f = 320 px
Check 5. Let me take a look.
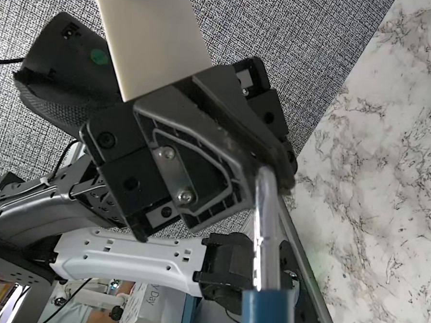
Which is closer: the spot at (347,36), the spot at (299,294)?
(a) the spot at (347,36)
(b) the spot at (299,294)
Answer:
(b)
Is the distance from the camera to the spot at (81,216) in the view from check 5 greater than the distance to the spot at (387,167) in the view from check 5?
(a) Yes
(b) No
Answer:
(b)
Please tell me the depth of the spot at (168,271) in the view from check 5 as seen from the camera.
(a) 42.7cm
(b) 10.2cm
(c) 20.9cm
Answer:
(a)
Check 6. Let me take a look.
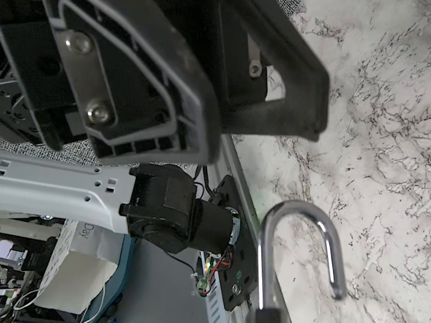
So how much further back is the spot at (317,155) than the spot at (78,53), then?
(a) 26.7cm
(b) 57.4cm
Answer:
(a)
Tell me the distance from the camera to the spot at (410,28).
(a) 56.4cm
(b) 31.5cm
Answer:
(b)
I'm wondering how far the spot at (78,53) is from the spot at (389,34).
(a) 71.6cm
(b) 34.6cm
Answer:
(b)
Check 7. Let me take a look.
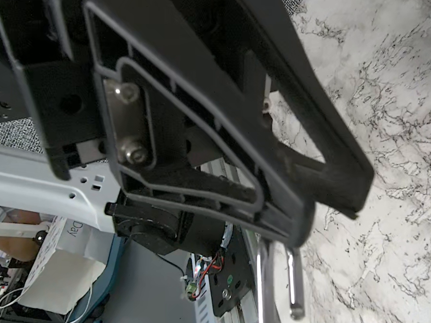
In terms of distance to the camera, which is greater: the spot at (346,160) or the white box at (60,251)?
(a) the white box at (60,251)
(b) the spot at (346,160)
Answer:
(a)
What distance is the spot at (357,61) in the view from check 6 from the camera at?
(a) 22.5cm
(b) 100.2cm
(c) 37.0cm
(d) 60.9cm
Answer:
(c)
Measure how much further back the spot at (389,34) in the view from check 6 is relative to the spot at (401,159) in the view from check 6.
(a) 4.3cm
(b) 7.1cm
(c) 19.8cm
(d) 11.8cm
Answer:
(b)
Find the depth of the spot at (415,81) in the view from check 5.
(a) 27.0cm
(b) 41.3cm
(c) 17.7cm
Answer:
(b)
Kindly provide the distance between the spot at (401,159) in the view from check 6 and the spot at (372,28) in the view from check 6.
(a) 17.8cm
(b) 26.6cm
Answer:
(a)
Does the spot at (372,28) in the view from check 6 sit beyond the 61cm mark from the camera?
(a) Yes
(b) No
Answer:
(b)
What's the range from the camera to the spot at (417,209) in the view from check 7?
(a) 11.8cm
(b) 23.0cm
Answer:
(b)
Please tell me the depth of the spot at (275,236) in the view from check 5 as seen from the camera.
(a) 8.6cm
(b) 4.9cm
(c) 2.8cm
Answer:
(a)
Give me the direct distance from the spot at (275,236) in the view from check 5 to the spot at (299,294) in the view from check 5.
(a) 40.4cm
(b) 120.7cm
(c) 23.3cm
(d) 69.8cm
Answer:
(a)
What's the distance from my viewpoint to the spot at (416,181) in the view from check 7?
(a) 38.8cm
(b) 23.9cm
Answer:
(b)
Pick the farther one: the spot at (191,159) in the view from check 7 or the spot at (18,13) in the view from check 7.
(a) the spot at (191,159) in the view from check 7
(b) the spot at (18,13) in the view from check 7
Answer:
(a)
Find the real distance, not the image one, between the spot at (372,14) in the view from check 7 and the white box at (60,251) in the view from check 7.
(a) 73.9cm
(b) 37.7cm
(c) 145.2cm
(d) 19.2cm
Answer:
(a)
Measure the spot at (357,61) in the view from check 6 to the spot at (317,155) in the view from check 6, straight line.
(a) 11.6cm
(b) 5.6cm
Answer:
(a)
